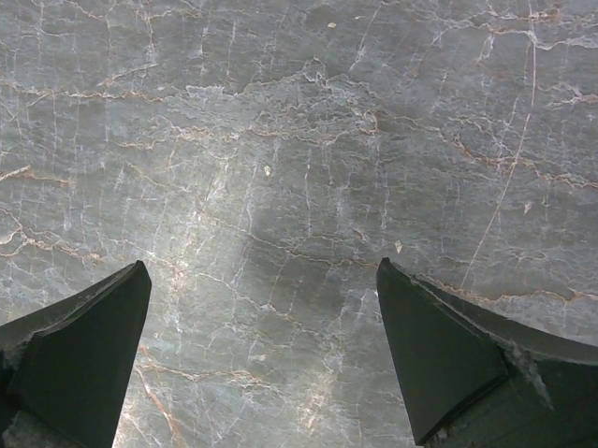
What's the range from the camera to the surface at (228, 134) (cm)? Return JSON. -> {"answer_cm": 20.2}
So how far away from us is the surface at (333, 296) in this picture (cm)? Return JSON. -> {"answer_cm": 20.1}
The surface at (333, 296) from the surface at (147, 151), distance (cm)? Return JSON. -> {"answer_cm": 12.2}
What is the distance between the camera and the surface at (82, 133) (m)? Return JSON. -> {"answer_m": 0.213}
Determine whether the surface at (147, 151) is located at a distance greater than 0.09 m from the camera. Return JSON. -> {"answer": true}
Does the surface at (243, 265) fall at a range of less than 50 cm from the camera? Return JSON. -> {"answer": true}
